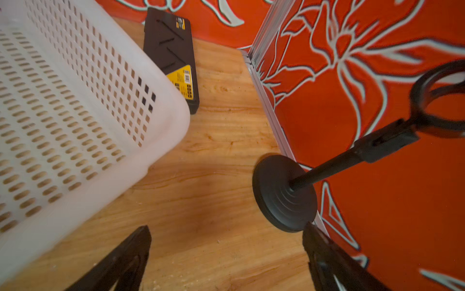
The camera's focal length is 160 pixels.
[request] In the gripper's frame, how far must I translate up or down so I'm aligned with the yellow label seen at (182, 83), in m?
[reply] Up: 0.049 metres
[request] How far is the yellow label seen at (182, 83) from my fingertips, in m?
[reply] 0.236 metres
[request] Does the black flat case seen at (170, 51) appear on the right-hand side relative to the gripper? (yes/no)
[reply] No
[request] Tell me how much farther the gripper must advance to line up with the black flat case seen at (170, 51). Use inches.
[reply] 10.7 inches
